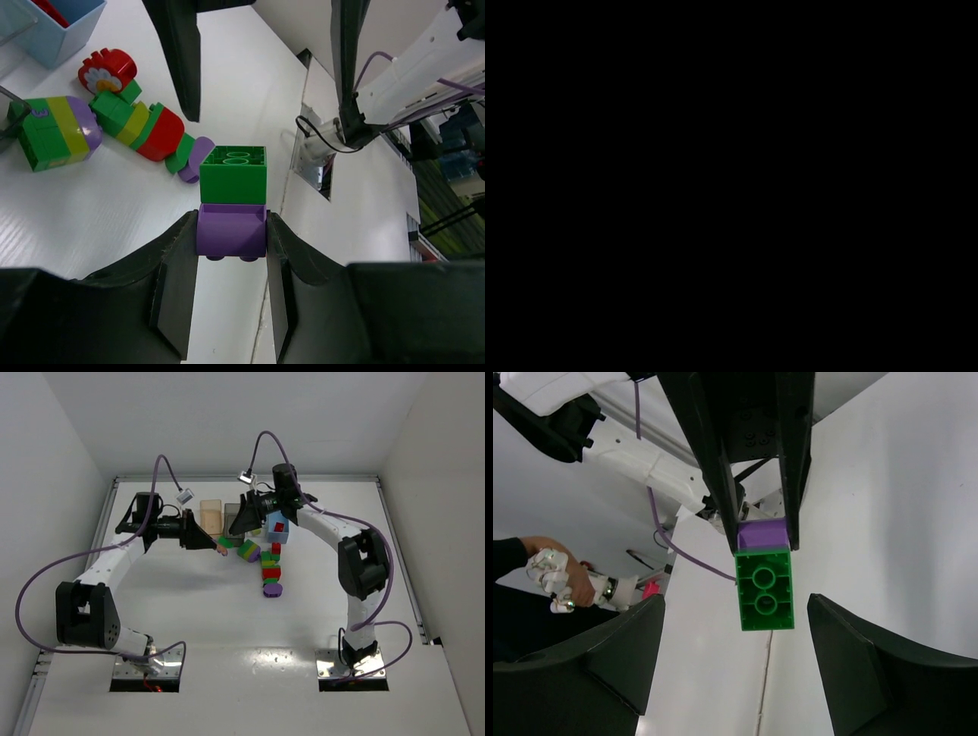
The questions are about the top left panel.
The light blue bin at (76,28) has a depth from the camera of 12 in.
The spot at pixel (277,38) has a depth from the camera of 28 in.
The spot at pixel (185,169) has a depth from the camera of 15 in.
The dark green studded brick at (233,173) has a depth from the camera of 5 in.
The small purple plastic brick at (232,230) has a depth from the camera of 5 in.
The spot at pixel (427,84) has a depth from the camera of 17 in.
